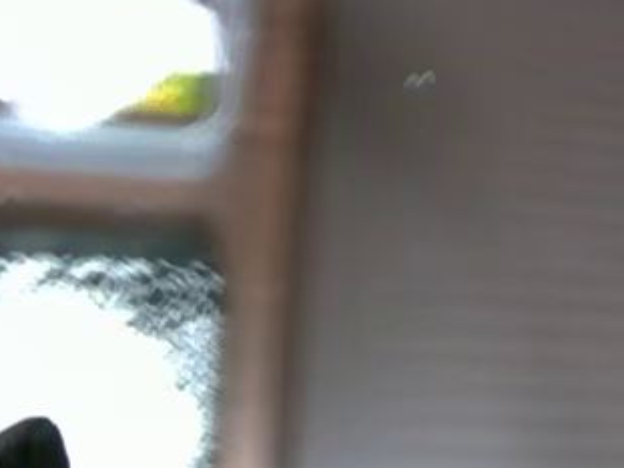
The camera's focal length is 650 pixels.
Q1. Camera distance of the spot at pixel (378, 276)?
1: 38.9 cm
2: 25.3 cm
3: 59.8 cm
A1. 1

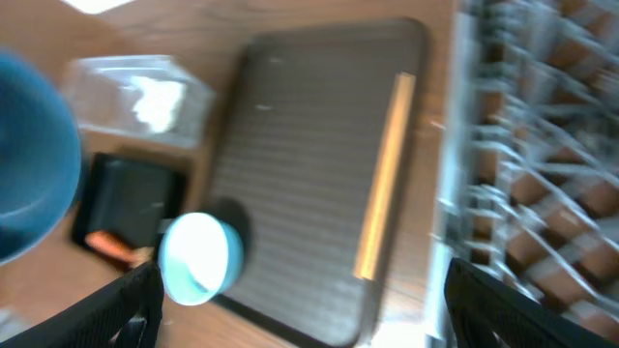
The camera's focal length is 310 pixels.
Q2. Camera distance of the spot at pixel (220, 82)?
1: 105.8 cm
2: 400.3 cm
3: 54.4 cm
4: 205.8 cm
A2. 3

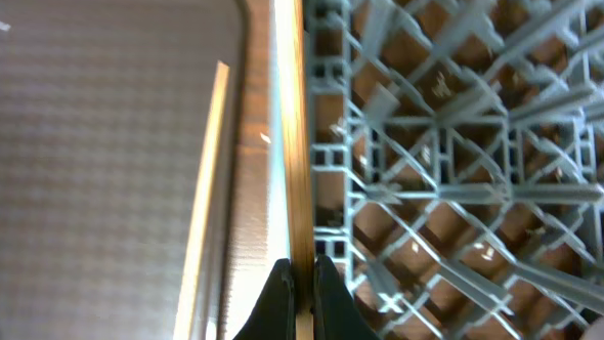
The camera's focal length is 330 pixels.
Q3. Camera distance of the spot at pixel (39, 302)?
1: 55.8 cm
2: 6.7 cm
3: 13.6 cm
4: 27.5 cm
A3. 4

